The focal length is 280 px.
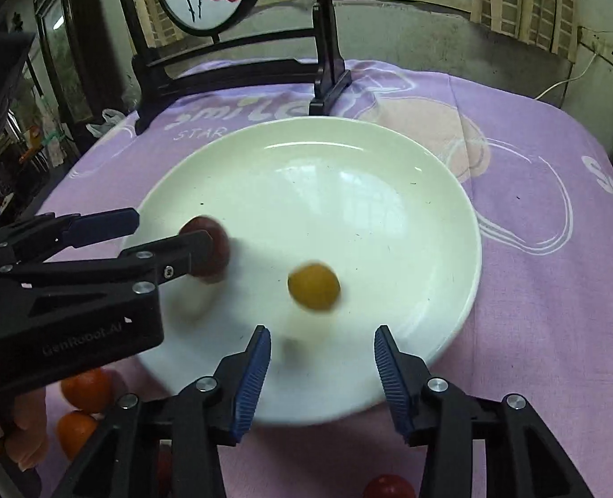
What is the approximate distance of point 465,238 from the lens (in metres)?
0.15

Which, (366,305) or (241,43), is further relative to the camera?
(241,43)

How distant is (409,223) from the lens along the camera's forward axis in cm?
18.7

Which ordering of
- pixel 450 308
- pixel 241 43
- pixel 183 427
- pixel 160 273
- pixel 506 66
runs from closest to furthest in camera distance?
pixel 183 427
pixel 160 273
pixel 450 308
pixel 241 43
pixel 506 66

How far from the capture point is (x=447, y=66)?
0.68 meters

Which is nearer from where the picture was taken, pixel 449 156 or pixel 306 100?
pixel 449 156

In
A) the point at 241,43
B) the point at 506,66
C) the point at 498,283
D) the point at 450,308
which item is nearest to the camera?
the point at 450,308

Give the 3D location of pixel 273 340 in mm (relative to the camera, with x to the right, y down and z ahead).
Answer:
(-20, 53, 154)

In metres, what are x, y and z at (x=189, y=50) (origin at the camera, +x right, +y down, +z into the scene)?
(-0.191, -0.317, 0.325)

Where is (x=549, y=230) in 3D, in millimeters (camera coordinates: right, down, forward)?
(202, -19, 163)

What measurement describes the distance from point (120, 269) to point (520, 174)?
308mm

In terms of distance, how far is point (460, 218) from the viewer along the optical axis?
0.526 feet

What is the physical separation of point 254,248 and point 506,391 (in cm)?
19.2

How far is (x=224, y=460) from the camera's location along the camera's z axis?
117mm

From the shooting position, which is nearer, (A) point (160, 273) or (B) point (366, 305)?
(A) point (160, 273)

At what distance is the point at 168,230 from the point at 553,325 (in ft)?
1.00

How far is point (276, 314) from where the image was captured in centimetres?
16.4

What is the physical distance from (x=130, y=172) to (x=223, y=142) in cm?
16.8

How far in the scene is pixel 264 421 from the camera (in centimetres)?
10.2

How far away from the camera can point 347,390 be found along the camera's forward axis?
0.12 m

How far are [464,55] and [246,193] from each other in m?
0.90

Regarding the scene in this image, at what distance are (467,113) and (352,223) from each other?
0.754 ft

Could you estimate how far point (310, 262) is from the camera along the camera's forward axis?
183 millimetres
